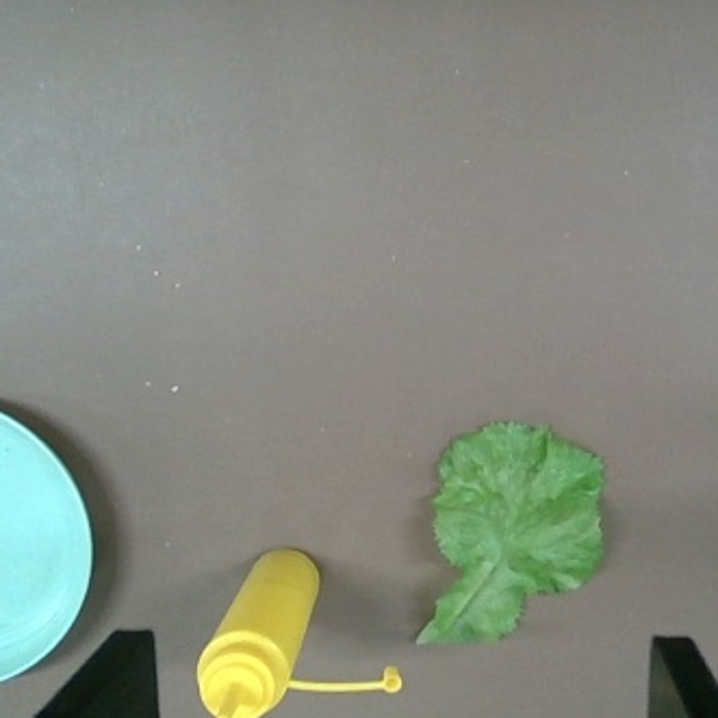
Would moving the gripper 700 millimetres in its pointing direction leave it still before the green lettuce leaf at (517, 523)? No.
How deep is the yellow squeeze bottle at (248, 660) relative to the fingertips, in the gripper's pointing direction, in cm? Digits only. 24.8
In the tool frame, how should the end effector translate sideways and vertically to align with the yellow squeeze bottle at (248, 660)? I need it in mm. 98 left, 128 down
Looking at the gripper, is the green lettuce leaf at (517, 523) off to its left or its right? right
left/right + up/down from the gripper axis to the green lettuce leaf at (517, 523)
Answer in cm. 4.7 right, 10.1 down
